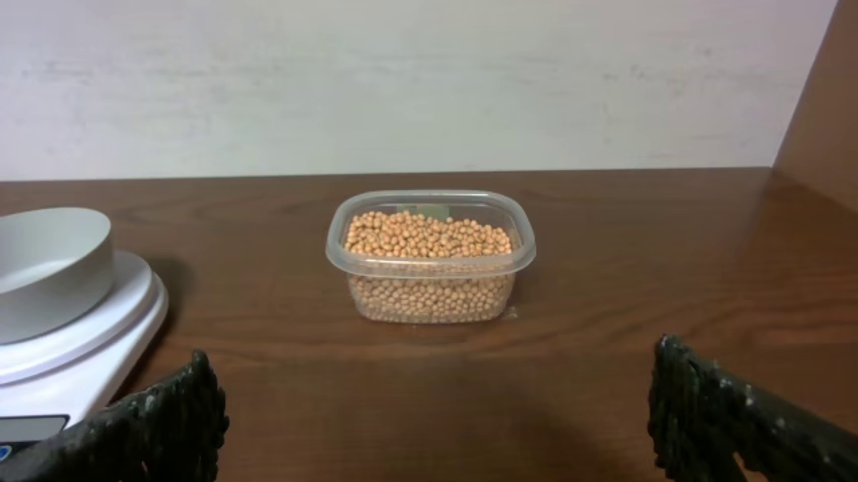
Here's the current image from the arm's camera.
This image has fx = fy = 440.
Input: Without moving the gripper, would the scale at (67,367) need to be moved left to get in line with it? Write 1 for yes and 0 for no.
Output: 0
Input: Need to move the gripper away from the white bowl at (55,240) — which way sideways should it go?
Output: right
Input: To get the white bowl at (55,240) onto the scale at (67,367), is the required image direction down or up?
Output: down
